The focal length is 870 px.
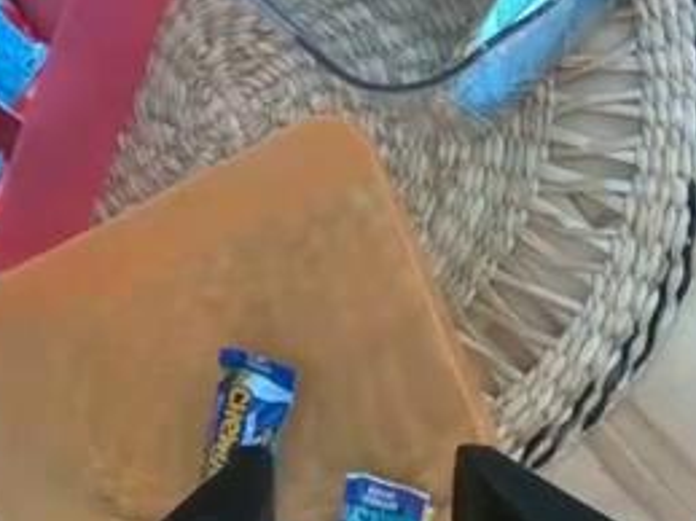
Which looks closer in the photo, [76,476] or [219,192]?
[219,192]

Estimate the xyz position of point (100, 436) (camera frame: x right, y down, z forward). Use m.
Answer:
(-0.111, 0.079, 0.381)

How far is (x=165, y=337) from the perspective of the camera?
14.85 inches

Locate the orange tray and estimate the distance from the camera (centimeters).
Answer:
[146,326], 38.0 centimeters

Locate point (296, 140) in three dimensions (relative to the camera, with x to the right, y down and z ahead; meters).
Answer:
(-0.018, -0.040, 0.301)

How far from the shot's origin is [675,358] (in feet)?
1.067

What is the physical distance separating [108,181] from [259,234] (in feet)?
0.257

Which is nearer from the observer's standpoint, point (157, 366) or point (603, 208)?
point (603, 208)

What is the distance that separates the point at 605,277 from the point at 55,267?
20.5 cm

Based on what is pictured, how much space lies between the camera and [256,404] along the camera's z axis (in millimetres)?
333

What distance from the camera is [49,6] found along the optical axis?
0.403 meters

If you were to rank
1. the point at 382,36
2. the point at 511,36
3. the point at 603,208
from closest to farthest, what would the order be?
1. the point at 511,36
2. the point at 603,208
3. the point at 382,36

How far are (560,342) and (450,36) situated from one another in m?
0.128

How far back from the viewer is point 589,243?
1.101 ft

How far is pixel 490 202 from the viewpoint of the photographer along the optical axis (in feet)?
1.139

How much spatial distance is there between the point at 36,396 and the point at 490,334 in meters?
0.191

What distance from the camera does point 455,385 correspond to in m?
0.342

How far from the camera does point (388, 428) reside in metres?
0.347
